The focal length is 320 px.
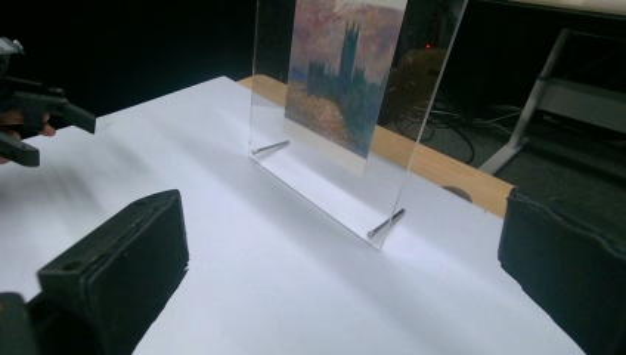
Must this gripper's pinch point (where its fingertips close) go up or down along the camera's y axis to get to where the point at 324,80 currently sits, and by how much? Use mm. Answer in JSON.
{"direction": "up", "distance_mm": 111}

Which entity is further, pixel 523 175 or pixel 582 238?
pixel 523 175

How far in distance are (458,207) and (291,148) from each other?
0.222m

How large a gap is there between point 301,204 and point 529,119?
152.4cm

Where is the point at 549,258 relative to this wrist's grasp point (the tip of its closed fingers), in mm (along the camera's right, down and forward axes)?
(44, 11, -41)

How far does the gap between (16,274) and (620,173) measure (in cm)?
211.5

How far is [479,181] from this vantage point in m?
0.467

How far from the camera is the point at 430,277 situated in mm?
322

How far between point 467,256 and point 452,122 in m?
1.715

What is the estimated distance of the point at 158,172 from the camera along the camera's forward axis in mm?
458

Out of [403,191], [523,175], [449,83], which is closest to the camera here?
[403,191]

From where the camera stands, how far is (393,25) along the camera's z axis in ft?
0.913

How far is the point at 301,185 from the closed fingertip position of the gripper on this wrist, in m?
0.311

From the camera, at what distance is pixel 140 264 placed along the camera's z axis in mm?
68

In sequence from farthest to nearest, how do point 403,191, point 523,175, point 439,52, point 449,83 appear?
1. point 449,83
2. point 523,175
3. point 403,191
4. point 439,52

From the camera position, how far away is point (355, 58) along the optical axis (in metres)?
0.315

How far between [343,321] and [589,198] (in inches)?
63.15

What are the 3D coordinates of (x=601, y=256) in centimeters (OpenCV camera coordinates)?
(5.5, 1.5, 6.1)

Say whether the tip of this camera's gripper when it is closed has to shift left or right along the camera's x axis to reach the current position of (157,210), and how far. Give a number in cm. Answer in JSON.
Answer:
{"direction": "left", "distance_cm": 4.6}

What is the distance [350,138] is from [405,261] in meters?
0.142

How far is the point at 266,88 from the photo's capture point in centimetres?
41.7

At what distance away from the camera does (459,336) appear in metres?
0.276

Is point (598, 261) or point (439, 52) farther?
point (439, 52)

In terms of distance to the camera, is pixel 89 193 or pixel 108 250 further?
pixel 89 193

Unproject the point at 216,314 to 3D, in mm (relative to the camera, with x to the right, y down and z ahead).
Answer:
(-89, 126, 295)

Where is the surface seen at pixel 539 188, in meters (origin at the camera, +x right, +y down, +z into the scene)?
(1.017, 0.051, 1.426)

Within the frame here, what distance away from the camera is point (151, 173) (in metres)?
0.456
